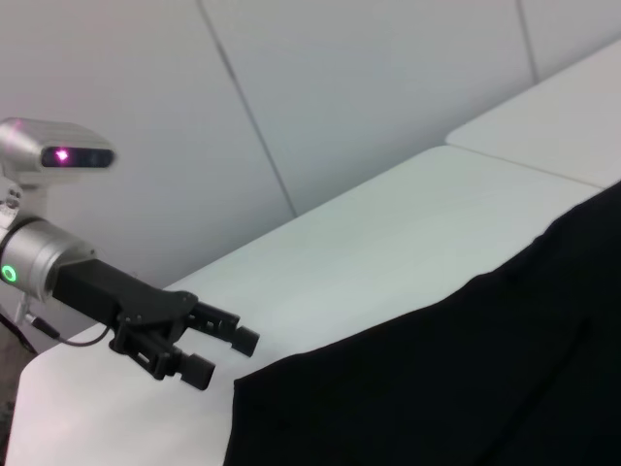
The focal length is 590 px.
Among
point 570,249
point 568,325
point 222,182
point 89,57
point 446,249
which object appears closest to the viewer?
point 568,325

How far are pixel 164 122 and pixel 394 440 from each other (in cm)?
49.4

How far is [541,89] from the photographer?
804 mm

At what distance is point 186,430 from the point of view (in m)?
0.48

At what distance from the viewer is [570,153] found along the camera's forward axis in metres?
0.62

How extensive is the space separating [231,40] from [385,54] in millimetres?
200

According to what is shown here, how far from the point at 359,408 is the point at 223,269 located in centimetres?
33.7

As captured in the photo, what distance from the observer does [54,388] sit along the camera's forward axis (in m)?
0.62

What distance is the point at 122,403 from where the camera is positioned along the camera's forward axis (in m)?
0.55

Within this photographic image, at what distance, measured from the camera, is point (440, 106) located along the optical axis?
815mm

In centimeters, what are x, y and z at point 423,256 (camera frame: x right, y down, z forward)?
(10.2, 2.0, 55.9)

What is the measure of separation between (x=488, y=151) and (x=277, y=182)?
0.28 meters

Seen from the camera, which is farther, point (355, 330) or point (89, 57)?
point (89, 57)

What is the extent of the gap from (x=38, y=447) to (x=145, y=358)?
0.21 metres

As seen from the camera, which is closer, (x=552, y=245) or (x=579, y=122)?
(x=552, y=245)

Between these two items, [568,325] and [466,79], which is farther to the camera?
[466,79]

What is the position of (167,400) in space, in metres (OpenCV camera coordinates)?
(-0.131, 0.146, 0.522)

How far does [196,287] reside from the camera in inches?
27.34

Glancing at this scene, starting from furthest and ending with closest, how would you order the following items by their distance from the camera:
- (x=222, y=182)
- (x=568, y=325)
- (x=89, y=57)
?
1. (x=222, y=182)
2. (x=89, y=57)
3. (x=568, y=325)

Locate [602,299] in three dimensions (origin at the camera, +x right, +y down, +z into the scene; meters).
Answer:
(0.202, 0.045, 0.419)

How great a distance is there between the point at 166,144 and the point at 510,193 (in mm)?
412

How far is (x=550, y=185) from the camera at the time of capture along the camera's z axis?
58.1 cm

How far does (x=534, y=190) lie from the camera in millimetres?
586
